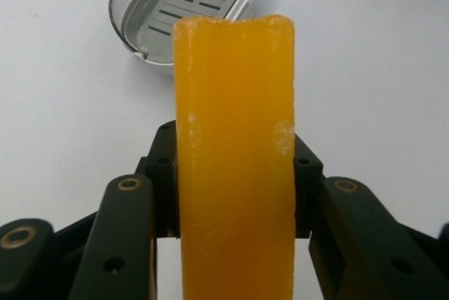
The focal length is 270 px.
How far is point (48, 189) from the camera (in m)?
0.24
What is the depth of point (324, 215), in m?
0.07
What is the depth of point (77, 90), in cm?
24.9
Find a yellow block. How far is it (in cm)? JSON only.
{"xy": [235, 66], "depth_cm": 7.3}
